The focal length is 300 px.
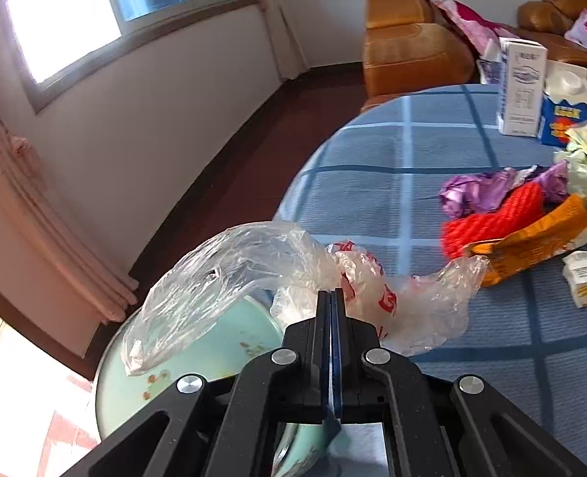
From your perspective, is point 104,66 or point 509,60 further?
point 104,66

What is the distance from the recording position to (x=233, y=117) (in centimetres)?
178.0

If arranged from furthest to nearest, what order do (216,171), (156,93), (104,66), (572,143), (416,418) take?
(216,171), (156,93), (104,66), (572,143), (416,418)

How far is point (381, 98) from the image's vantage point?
978 millimetres

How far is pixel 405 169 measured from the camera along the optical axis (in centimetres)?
31.2

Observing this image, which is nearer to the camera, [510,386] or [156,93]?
[510,386]

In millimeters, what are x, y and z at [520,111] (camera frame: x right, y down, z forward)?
(287, -163, 278)

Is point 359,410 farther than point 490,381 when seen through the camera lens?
No

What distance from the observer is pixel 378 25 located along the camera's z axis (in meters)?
0.999

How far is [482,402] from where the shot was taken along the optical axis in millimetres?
53

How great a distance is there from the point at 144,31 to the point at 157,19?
0.184 m

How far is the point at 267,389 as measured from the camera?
0.067 meters

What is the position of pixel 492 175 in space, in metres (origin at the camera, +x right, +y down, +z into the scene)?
(0.180, -0.057, 0.227)

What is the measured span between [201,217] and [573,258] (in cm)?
151.1

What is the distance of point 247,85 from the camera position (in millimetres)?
1877

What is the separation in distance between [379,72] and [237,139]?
3.619ft

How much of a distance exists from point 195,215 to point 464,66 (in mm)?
1445

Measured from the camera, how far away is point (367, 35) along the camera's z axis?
39.03 inches

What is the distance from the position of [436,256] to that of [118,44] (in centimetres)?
141.4

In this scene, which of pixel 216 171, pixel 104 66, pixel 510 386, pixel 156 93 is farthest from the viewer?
pixel 216 171

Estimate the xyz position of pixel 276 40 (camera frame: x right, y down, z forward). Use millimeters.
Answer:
(-181, -1581, 2039)

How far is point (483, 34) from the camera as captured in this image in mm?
896

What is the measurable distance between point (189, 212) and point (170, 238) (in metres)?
0.187
